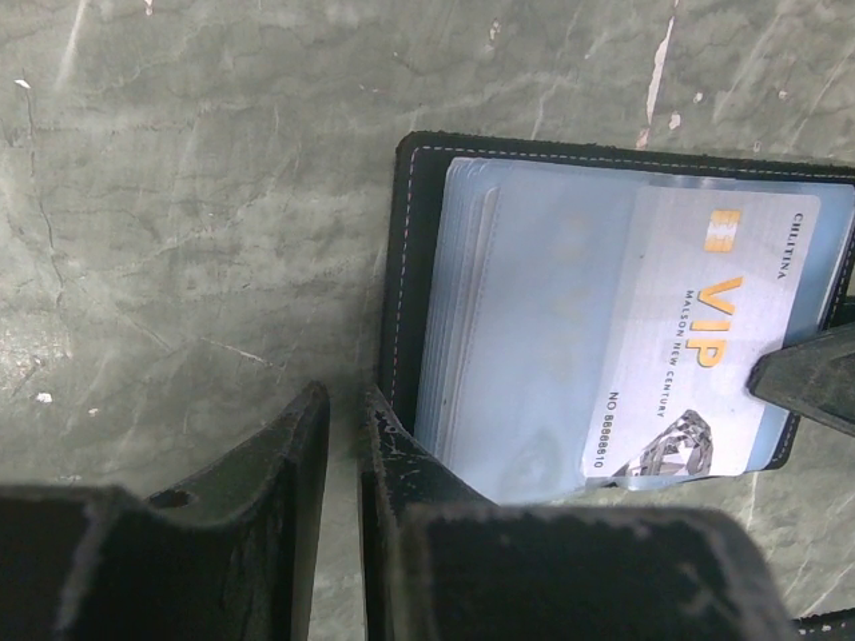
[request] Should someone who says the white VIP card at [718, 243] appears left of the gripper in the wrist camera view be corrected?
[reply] Yes.
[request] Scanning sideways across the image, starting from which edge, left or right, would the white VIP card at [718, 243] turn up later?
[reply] Left.
